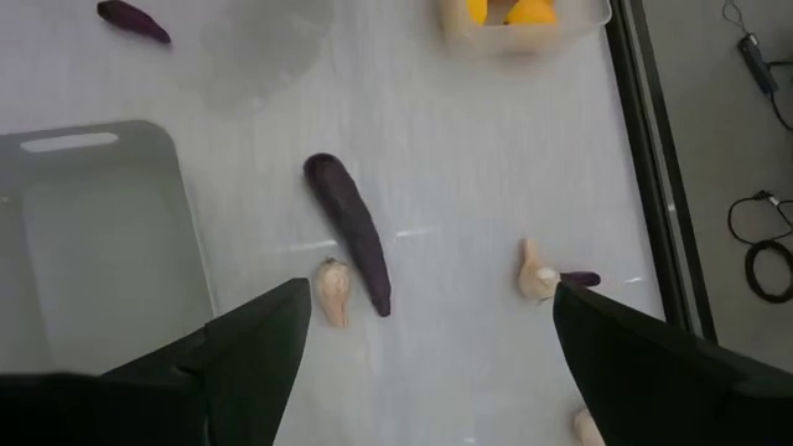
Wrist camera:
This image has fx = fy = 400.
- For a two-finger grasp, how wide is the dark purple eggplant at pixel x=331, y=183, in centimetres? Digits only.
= 3.0
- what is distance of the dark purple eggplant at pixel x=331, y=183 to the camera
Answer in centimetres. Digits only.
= 36.6
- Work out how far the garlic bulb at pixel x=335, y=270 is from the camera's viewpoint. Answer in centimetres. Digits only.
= 35.8
